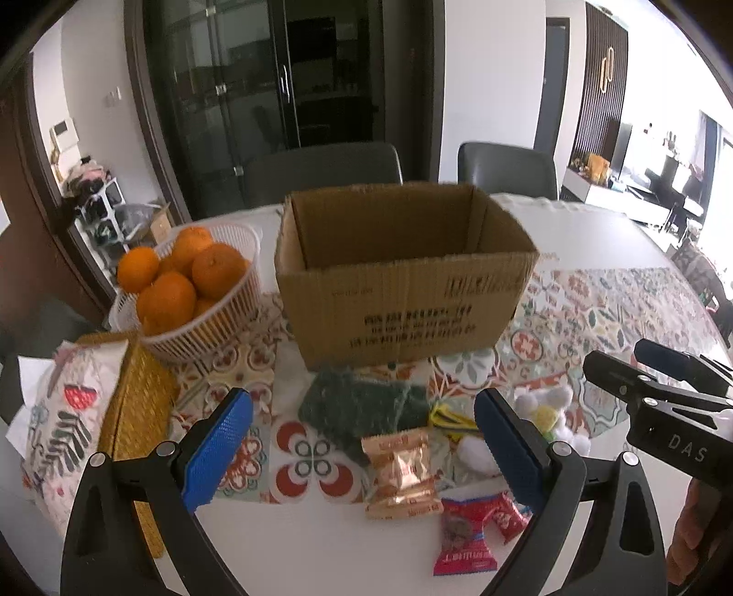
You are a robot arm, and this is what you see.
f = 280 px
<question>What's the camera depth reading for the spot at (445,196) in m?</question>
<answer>approx. 0.316 m</answer>
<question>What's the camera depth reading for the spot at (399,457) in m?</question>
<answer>approx. 0.218 m</answer>
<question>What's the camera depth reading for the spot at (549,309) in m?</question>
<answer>approx. 0.366 m</answer>
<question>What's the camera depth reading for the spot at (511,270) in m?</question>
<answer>approx. 0.222 m</answer>
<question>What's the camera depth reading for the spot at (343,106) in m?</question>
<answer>approx. 1.281 m</answer>
